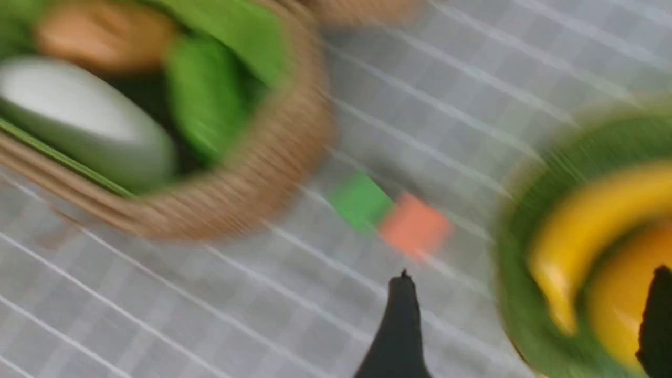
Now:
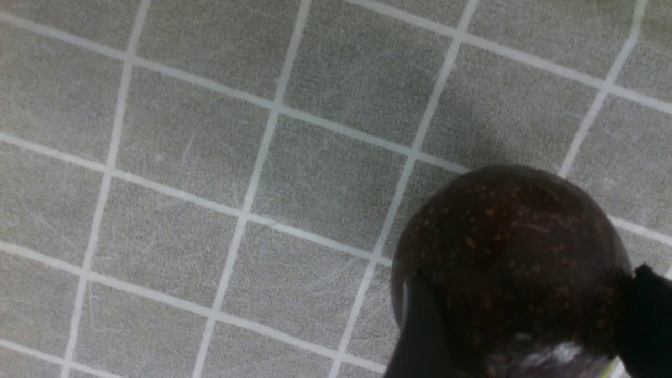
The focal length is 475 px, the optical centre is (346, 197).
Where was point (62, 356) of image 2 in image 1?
out of view
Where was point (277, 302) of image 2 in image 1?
out of view
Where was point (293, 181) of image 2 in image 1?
out of view
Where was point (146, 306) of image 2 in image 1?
out of view
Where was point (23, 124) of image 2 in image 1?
out of view
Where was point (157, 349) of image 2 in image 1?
out of view
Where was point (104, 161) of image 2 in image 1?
out of view
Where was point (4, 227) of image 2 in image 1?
out of view
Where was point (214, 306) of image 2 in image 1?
out of view
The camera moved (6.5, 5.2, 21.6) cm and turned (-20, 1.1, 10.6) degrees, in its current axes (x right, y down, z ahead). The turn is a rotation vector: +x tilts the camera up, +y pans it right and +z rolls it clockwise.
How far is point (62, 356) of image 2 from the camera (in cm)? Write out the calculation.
In image 1: out of view, so can't triangulate
Depth ≈ 18.0 cm
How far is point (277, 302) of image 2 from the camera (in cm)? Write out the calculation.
In image 1: out of view, so can't triangulate
Depth ≈ 17.1 cm
